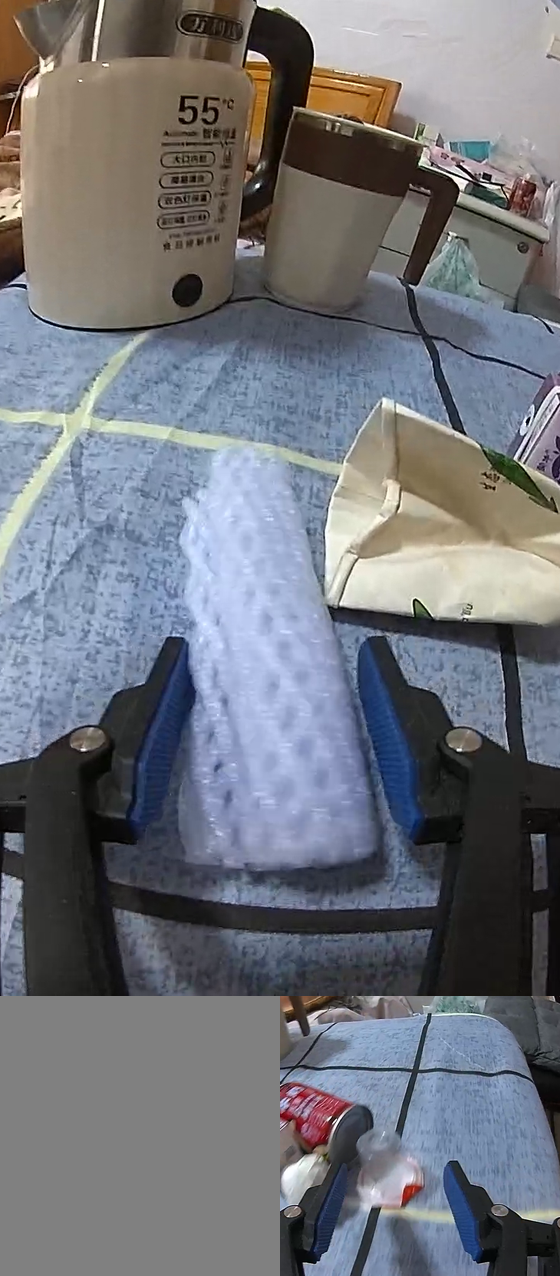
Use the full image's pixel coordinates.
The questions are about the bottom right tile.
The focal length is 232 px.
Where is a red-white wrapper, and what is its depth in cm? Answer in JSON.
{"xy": [389, 1172], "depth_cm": 16.7}
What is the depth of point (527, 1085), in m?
0.217
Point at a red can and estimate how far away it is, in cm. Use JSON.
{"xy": [320, 1116], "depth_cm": 15.4}
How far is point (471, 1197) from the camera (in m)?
0.085
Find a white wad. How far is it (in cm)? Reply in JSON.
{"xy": [302, 1176], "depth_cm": 13.1}
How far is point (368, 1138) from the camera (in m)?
0.142
